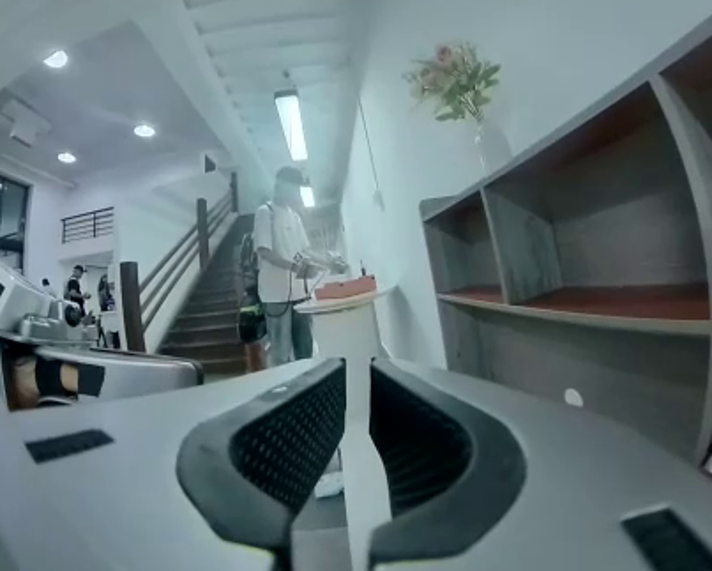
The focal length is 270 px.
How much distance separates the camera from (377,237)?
196.7 centimetres

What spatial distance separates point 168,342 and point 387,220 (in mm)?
3340

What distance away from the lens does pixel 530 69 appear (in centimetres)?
33.4

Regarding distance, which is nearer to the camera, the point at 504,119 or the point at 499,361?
the point at 504,119

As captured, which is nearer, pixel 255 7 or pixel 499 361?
pixel 499 361

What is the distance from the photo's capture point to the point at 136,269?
2.59 m

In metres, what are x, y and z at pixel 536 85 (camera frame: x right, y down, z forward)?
(0.332, -0.344, 0.340)

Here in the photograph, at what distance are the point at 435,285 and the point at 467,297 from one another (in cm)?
15.8

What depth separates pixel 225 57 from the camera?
1.47 m

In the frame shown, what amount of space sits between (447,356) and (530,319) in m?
0.27

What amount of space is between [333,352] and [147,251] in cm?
333.9

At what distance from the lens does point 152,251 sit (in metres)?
3.20

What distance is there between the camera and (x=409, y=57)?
2.575 ft

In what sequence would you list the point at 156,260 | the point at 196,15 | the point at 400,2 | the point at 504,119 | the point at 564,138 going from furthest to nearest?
the point at 156,260 → the point at 196,15 → the point at 400,2 → the point at 504,119 → the point at 564,138

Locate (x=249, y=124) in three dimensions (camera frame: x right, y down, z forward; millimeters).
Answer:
(-1192, -1729, 2477)

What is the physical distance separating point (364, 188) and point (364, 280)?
1.01m

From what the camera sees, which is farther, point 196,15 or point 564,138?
point 196,15

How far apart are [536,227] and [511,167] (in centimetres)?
14.8

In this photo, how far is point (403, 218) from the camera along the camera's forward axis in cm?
132.6

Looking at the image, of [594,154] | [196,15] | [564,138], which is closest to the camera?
[564,138]

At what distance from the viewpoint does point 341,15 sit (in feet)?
4.13

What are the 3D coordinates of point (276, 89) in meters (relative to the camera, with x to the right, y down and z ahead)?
(-0.754, -1.778, 1.987)

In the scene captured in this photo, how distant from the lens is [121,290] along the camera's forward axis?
249.1 centimetres
